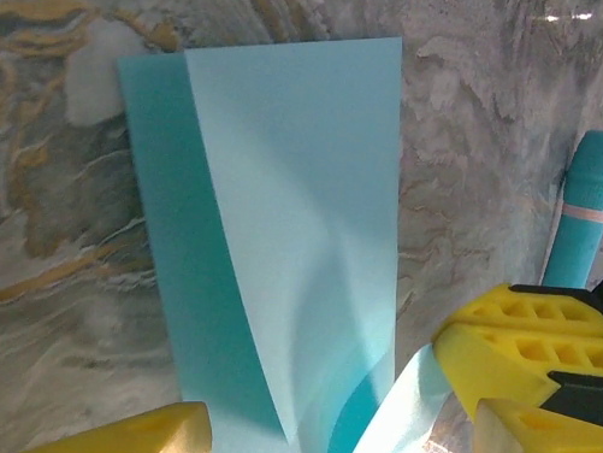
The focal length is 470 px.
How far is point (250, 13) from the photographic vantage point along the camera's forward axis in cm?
10.7

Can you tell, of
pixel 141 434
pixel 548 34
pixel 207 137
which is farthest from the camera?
pixel 548 34

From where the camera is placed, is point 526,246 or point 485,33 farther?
point 526,246

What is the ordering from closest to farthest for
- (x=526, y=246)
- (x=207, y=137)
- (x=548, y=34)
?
(x=207, y=137), (x=548, y=34), (x=526, y=246)

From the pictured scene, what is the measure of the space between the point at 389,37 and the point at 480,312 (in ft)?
0.33

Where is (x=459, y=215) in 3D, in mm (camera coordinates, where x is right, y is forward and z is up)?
(77, 227, 6)

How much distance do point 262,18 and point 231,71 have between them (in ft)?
0.06

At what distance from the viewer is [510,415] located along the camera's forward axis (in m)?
0.08

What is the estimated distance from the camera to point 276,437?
0.465 feet

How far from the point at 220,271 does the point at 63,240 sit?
0.04m

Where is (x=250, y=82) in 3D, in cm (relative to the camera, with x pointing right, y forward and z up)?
(-1.1, 10.7, 3.2)

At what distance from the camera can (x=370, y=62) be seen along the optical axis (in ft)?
0.46

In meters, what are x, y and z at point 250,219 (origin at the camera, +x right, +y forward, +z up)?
(-0.012, 0.114, 0.001)

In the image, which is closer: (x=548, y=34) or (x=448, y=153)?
(x=448, y=153)

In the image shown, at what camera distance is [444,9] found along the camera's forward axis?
170 millimetres

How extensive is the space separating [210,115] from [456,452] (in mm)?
329

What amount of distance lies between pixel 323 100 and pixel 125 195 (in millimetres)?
57

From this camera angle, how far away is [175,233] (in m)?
0.10

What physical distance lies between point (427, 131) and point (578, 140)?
0.28m

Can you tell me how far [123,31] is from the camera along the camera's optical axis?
8.7 cm

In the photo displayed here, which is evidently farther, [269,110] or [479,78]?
[479,78]

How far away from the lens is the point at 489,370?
0.15 metres

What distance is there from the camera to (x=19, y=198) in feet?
0.26
